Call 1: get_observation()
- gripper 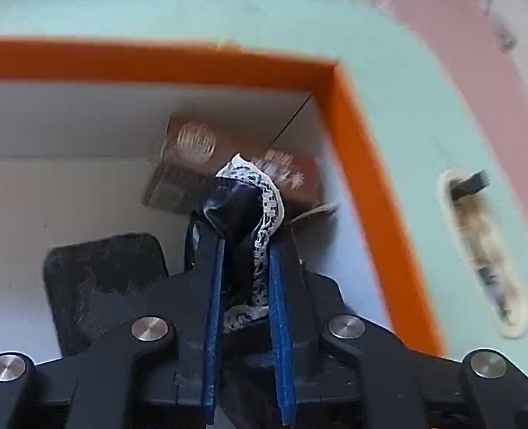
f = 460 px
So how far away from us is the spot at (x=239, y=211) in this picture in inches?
roughly 4.6 in
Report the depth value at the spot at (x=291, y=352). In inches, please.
roughly 3.2 in
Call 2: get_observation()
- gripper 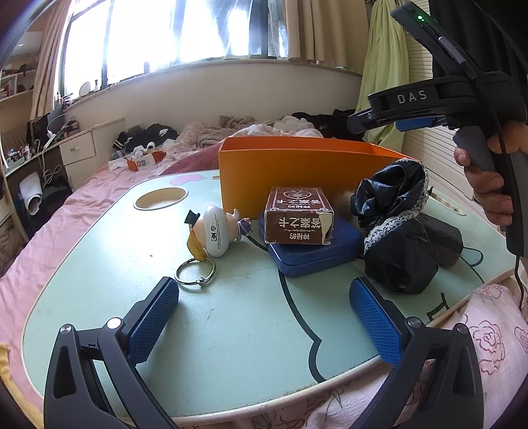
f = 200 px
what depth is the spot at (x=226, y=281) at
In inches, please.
roughly 5.2 in
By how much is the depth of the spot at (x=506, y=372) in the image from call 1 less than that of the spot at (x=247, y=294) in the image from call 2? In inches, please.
2.1 in
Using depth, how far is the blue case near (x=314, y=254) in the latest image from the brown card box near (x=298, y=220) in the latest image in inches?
roughly 1.0 in
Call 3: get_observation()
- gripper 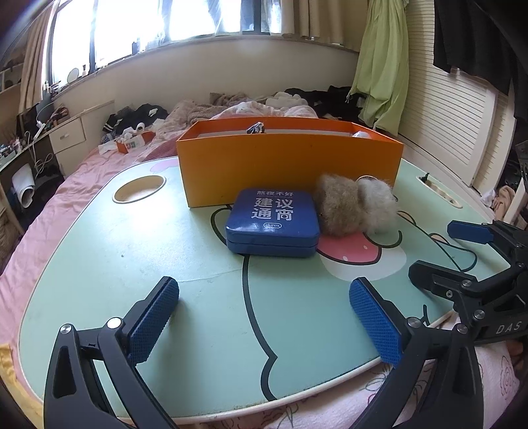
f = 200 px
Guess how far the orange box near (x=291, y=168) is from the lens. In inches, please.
roughly 7.3 in
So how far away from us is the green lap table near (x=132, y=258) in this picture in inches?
roughly 5.7 in
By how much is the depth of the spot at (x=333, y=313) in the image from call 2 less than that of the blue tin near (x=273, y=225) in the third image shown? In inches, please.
1.4 in
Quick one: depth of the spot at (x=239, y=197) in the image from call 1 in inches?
roughly 4.6 in
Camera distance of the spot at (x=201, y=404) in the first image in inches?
roughly 2.7 in
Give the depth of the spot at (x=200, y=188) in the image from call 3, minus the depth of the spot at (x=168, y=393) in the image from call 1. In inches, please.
4.7 in
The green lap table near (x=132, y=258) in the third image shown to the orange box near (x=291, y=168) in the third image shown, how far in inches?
roughly 6.5 in
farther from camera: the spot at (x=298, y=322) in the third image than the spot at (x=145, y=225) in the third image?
no
